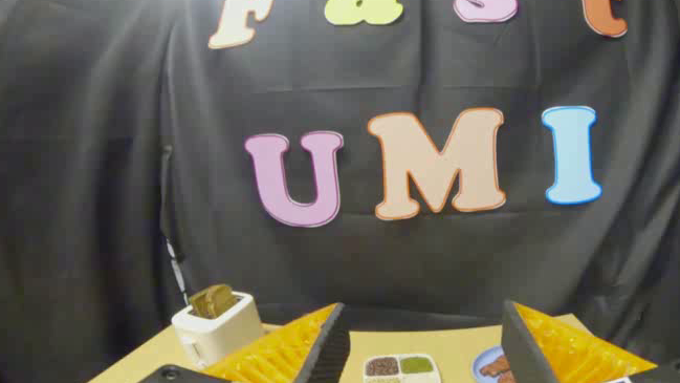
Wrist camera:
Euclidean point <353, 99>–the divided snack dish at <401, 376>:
791 mm
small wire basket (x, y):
no small wire basket visible
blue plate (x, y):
<491, 373>
